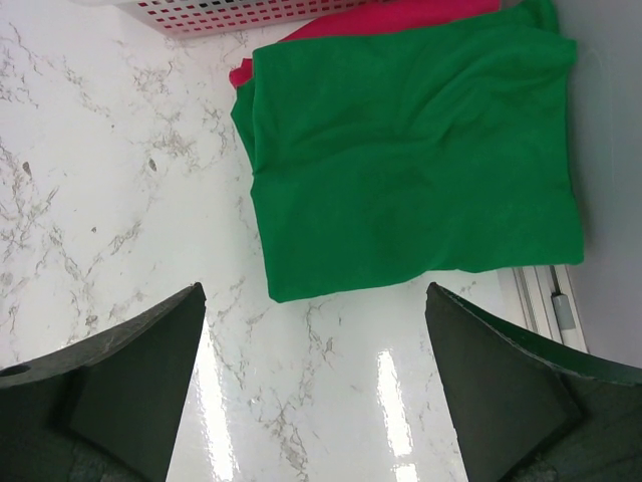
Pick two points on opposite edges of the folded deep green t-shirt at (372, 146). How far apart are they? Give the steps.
Physical size ≈ 23.9 cm
Edge pixels: (251, 162), (567, 121)
Size in pixels = √((567 - 251)² + (162 - 121)²) = 319 px
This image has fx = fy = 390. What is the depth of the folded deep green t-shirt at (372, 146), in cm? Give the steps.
Distance = focal length × physical size / size in pixels = 390 × 23.9 / 319 = 29.2 cm
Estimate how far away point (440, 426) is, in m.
0.310
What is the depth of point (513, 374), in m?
0.084
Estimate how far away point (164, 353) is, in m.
0.111
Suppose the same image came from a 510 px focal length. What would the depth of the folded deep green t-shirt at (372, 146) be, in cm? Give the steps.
Distance = focal length × physical size / size in pixels = 510 × 23.9 / 319 = 38.2 cm
